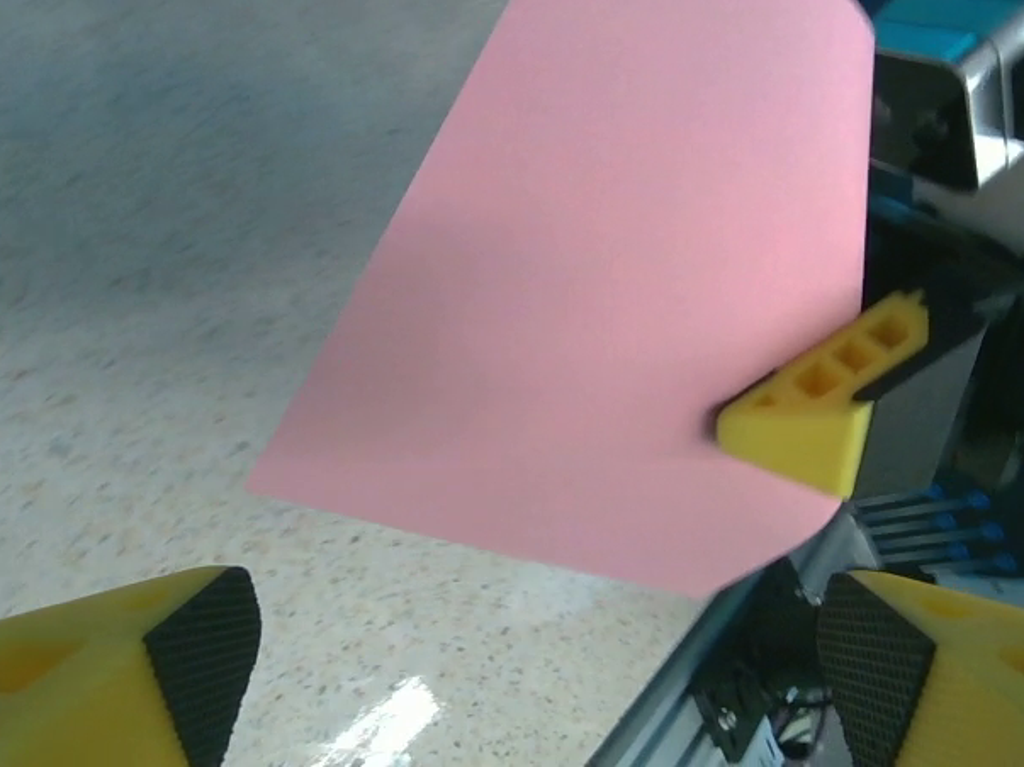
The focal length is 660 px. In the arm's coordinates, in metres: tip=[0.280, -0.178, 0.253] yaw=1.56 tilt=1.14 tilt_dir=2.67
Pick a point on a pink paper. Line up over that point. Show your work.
Pink paper: at (624, 233)
Spot straight below the gripper: (100, 656)
Gap right in the image ≈ 0.027 m
Gap up in the image ≈ 0.080 m
Image right, in the arm's axes = (cos(yaw), sin(yaw)) = (cos(1.56), sin(1.56)) = (0.011, 1.000)
Image up, in the arm's axes = (-sin(yaw), cos(yaw)) = (-1.000, 0.011)
Move = gap right · image right + gap up · image up = 0.027 · (0.011, 1.000) + 0.080 · (-1.000, 0.011) = (-0.080, 0.028) m
Target = tip + move = (0.280, -0.178) + (-0.080, 0.028) = (0.200, -0.150) m
Distance to move = √((-0.080)² + 0.028²) = 0.085 m
Lined up already (within 0.02 m)? 0.085 ≥ 0.02, so no
